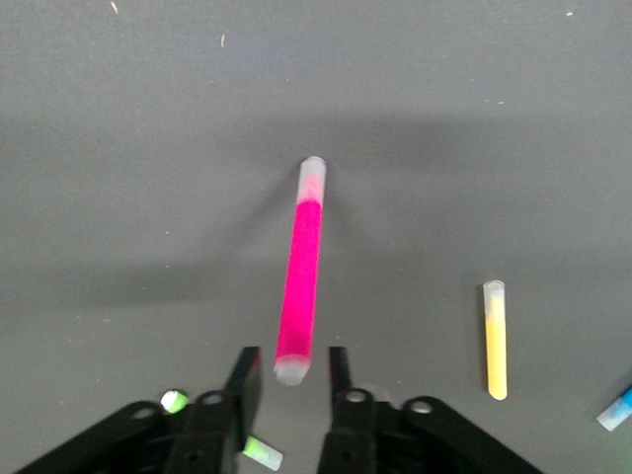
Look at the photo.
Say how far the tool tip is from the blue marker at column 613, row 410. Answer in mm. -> About 424 mm.
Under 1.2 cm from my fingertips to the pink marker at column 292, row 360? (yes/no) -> no
